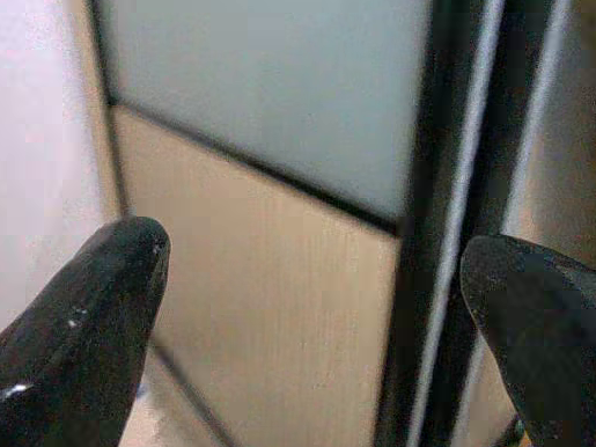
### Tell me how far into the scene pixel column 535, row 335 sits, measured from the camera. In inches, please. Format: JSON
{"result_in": 3.0}

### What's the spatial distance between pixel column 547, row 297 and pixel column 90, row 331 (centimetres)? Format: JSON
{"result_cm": 6.8}

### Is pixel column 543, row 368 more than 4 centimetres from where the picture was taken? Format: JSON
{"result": true}

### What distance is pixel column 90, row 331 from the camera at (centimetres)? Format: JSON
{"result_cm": 6.5}

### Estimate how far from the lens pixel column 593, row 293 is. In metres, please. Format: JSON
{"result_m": 0.071}

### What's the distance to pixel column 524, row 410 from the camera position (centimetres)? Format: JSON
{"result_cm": 8.1}

